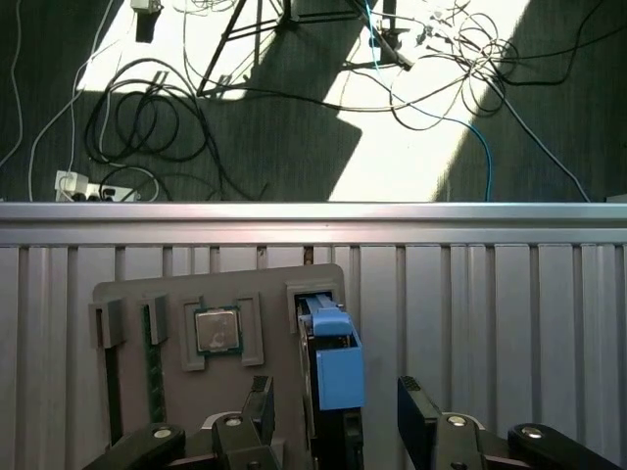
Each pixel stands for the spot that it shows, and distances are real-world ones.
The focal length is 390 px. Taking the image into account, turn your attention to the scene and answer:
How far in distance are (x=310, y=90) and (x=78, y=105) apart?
707 mm

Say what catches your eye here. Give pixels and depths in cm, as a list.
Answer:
- square silver processor chip [217,330]: 30.7 cm
- disk [338,372]: 17.1 cm
- grey plastic holder tray [269,295]: 32.0 cm

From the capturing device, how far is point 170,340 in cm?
31.6

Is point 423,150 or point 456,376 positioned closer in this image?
point 456,376

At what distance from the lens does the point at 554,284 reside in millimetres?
341

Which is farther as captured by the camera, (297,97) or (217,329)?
(297,97)

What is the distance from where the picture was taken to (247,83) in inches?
46.77

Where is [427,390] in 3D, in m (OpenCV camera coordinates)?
(0.099, 0.130, 0.333)

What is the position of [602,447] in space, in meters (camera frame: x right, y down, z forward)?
(0.255, 0.183, 0.338)

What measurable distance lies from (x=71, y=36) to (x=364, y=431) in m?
1.40

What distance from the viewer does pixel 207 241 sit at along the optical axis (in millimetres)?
330

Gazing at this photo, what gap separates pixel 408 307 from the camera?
33.5 cm

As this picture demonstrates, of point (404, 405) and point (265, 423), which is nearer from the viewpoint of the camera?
point (265, 423)

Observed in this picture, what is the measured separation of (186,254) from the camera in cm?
32.9

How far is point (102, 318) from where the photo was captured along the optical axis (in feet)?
0.96

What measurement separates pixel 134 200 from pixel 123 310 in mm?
945

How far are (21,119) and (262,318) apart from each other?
4.170 ft

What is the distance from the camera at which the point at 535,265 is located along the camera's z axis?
0.34 meters
